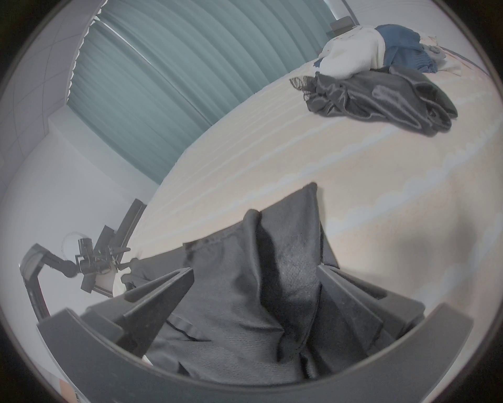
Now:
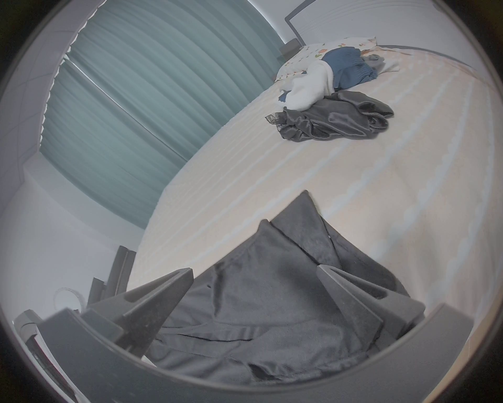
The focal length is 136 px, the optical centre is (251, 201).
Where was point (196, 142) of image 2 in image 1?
[224, 107]
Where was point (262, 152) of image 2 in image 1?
[280, 124]
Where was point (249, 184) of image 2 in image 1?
[253, 158]
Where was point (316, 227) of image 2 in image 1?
[307, 245]
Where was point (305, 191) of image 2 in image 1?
[313, 184]
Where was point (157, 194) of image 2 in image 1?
[179, 155]
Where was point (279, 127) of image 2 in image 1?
[306, 96]
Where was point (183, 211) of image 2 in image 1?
[189, 176]
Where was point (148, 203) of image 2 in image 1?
[168, 162]
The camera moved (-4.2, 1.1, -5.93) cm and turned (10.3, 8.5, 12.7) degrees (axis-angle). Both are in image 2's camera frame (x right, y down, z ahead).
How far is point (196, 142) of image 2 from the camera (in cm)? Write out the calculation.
In image 1: (224, 107)
Lens distortion: too large to triangulate
Depth by eye ≈ 141.8 cm
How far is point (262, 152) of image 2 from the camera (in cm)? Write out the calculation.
In image 1: (280, 124)
Lens distortion: too large to triangulate
Depth by eye ≈ 36.1 cm
